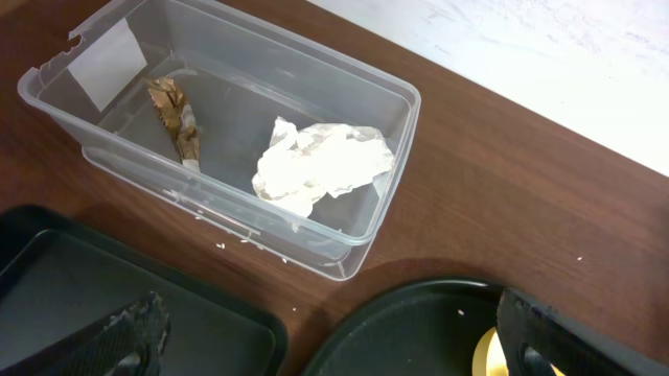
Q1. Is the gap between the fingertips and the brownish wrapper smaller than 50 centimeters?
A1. yep

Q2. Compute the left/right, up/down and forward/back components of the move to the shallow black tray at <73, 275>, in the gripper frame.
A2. 24.0 centimeters left; 13.5 centimeters down; 17.1 centimeters forward

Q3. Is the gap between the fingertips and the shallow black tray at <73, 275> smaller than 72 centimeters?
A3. yep

